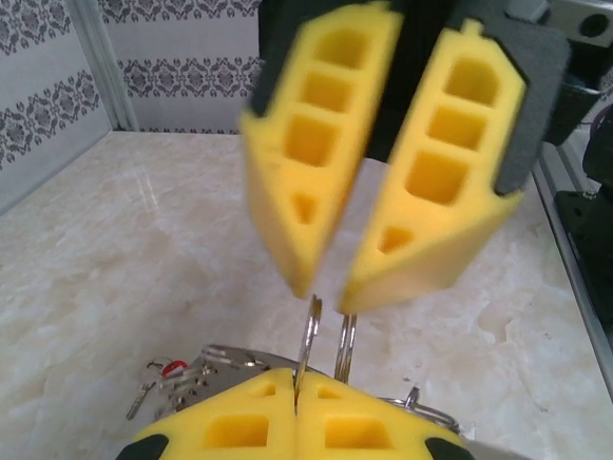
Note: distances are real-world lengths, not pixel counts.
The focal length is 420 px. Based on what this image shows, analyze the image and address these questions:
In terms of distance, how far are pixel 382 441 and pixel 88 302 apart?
1.405 ft

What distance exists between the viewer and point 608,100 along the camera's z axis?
0.63m

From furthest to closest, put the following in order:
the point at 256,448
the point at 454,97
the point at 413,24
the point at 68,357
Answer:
the point at 68,357 > the point at 413,24 > the point at 454,97 > the point at 256,448

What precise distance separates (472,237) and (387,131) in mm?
67

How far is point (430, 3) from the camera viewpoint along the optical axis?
10.8 centimetres

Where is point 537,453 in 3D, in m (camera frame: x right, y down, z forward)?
(0.157, 0.151, 0.279)

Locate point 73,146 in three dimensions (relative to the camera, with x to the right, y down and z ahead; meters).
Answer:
(-0.421, -0.151, 0.735)

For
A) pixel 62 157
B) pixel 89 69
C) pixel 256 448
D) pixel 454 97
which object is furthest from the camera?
pixel 89 69

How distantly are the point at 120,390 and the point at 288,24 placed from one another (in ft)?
1.10

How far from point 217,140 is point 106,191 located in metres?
0.20

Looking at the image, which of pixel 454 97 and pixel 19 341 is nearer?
pixel 454 97

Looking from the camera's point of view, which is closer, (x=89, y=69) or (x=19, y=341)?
(x=19, y=341)

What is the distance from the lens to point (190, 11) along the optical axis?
0.69m

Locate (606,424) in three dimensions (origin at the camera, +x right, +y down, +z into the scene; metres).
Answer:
(0.210, 0.137, 0.291)

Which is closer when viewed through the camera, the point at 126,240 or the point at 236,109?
the point at 126,240

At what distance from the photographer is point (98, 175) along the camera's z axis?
640 millimetres

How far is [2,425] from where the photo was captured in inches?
12.46

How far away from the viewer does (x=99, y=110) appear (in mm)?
793

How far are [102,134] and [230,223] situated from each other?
45.3 centimetres

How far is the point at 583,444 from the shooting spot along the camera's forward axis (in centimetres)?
28.2

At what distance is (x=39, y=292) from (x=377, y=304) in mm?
463

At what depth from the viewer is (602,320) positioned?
36.1cm

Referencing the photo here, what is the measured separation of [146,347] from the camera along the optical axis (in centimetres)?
37.0
